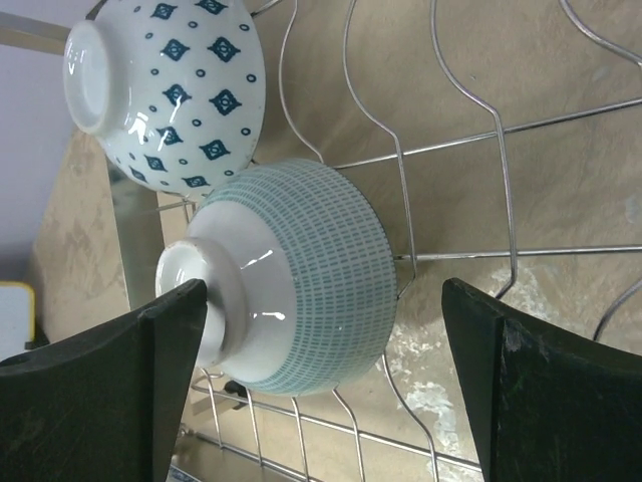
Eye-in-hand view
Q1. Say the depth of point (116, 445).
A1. About 9 centimeters.

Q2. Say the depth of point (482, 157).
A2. About 18 centimeters.

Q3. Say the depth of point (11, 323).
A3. About 59 centimeters.

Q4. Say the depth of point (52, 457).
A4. About 7 centimeters.

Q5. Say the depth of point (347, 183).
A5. About 16 centimeters.

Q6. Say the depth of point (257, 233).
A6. About 14 centimeters.

